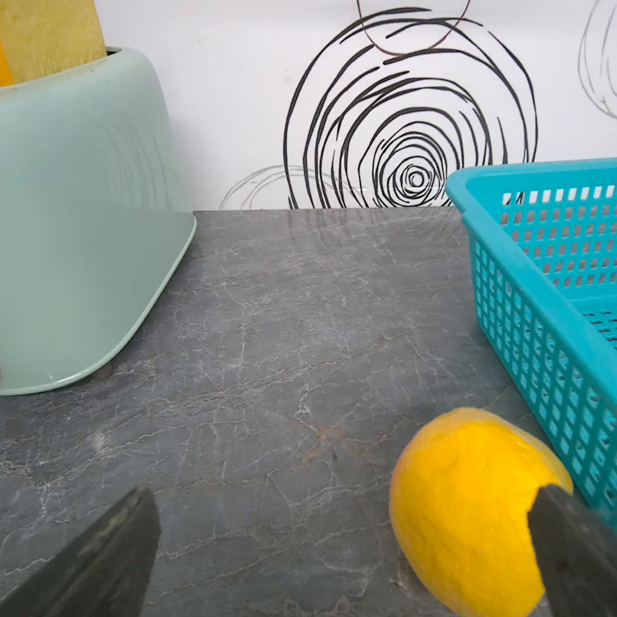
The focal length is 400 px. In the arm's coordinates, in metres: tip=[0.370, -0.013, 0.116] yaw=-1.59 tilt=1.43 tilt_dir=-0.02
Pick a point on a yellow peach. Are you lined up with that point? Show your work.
Yellow peach: at (465, 509)
Where the gripper would land, going straight down: below the image
Gap right in the image ≈ 0.045 m
Gap up in the image ≈ 0.022 m
Image right, in the arm's axes = (cos(yaw), sin(yaw)) = (cos(-1.59), sin(-1.59)) = (-0.019, -1.000)
Image up, in the arm's axes = (-sin(yaw), cos(yaw)) = (1.000, -0.019)
Move = gap right * image right + gap up * image up = 0.045 * (-0.019, -1.000) + 0.022 * (1.000, -0.019) = (0.021, -0.045) m
New position = tip + move = (0.370, -0.013) + (0.021, -0.045) = (0.391, -0.058) m
Distance to move = sqrt(0.021^2 + (-0.045)^2) = 0.050 m
Lined up (within 0.02 m)? 0.050 >= 0.02, so no
